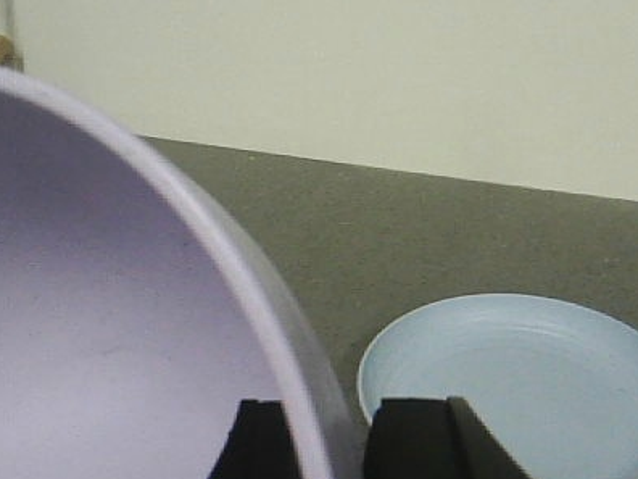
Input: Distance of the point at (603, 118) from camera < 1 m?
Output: yes
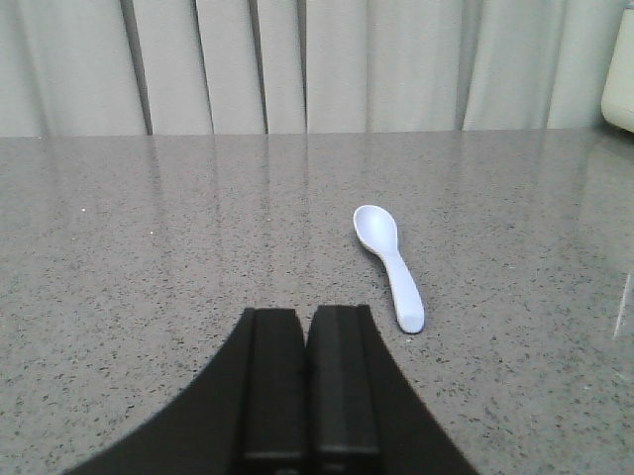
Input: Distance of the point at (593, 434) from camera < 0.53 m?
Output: yes
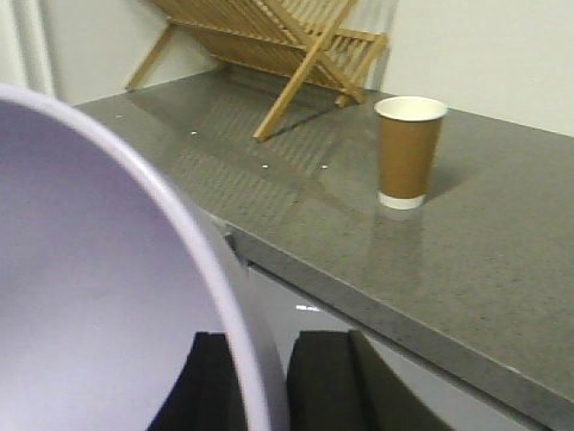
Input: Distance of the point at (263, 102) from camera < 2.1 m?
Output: yes
